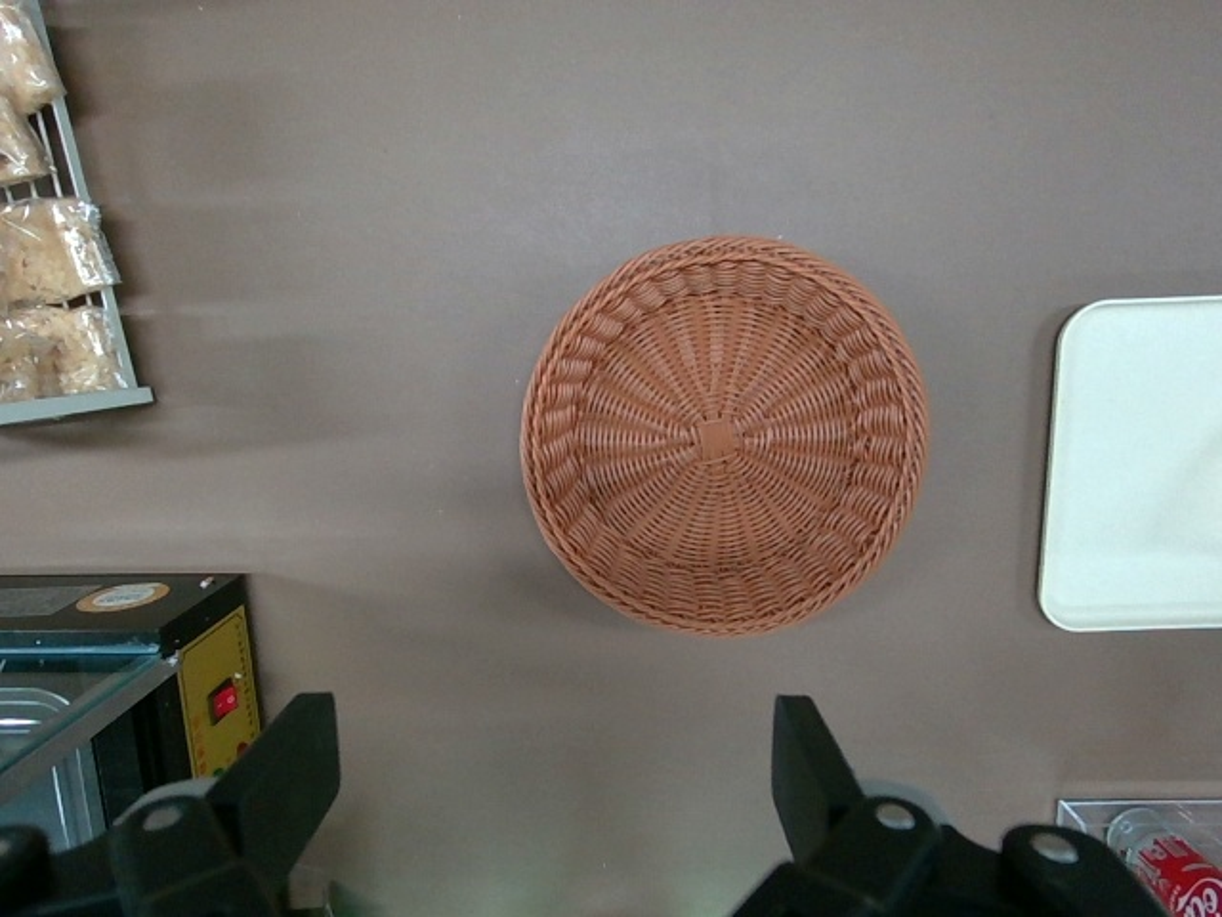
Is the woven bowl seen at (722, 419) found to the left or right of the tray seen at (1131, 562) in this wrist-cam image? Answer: Left
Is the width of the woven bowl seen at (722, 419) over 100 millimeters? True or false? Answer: True
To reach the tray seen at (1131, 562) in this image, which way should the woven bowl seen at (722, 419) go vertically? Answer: Down
